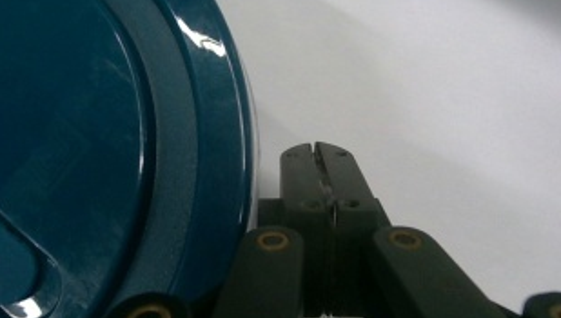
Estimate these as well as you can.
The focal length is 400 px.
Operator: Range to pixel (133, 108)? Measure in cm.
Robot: In camera coordinates, pixel (133, 108) has a depth of 8.2 cm.
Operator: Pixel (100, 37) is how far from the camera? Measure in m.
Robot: Pixel (100, 37) is at a depth of 0.085 m.
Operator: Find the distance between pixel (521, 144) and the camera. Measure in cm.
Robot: Pixel (521, 144) is at a depth of 14.3 cm.
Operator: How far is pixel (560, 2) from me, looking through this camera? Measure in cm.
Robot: Pixel (560, 2) has a depth from the camera of 15.3 cm.
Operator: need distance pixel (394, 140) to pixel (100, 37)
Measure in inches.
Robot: As the crow flies, pixel (394, 140) to pixel (100, 37) is 4.1 in.
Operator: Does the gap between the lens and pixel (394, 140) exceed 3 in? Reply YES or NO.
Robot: YES
